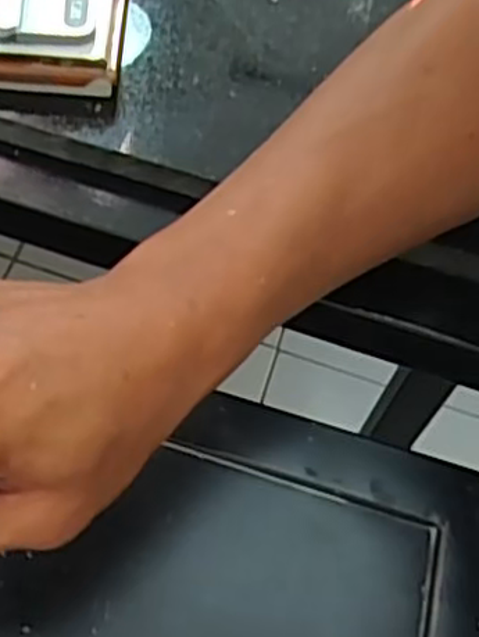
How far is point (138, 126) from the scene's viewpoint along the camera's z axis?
1.356ft

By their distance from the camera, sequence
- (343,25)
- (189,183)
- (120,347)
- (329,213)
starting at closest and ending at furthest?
(120,347), (329,213), (189,183), (343,25)

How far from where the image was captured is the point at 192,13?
0.462 m

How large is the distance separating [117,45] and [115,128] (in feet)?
0.140

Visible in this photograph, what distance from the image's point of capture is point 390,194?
339mm

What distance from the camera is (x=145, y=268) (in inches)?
12.51

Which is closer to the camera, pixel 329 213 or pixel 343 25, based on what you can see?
pixel 329 213

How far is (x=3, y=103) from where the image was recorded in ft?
1.379

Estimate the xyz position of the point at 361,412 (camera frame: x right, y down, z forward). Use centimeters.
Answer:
(10.1, 7.8, 76.2)

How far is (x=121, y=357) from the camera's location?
28.3 cm

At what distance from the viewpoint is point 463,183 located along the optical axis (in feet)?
1.177

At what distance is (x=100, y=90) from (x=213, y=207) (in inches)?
4.90

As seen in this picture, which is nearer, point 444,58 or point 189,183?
point 444,58

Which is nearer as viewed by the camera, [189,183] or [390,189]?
[390,189]

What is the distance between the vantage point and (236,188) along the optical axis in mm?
333

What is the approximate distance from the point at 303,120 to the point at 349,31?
0.143m

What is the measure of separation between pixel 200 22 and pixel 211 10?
0.011 meters

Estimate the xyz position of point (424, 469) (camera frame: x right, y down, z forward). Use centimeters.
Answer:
(8.4, 6.9, 42.3)

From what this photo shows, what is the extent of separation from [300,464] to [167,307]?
143 mm

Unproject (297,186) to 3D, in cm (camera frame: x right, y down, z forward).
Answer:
(2.1, -5.0, 32.8)

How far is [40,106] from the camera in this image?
1.384 feet

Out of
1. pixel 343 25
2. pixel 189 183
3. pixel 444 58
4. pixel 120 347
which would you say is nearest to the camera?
pixel 120 347

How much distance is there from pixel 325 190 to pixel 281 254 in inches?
1.28
